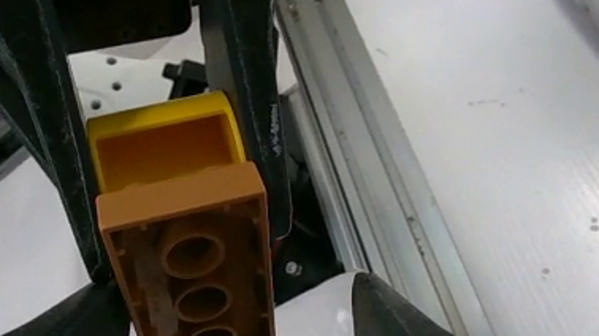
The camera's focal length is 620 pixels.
[INFO] fingertip distance (the brown lego): 3.4 cm.
